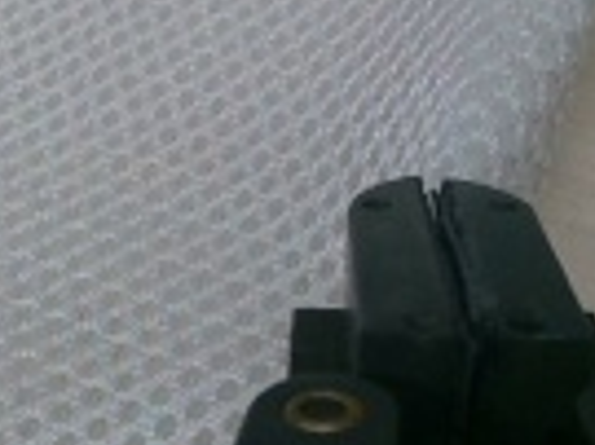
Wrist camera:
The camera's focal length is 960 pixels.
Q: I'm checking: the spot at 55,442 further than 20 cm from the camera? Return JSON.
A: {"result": false}
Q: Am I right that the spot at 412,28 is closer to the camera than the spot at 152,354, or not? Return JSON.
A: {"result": false}
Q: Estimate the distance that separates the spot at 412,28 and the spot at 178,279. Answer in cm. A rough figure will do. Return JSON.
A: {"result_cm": 5}
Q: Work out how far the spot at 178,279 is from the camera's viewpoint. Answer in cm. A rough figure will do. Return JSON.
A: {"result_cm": 12}
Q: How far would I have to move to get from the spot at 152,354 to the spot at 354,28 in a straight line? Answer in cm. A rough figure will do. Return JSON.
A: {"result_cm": 6}
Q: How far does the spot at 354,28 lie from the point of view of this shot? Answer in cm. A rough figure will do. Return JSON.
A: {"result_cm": 15}
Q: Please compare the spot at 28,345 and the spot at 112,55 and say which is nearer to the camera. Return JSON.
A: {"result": "spot at 28,345"}
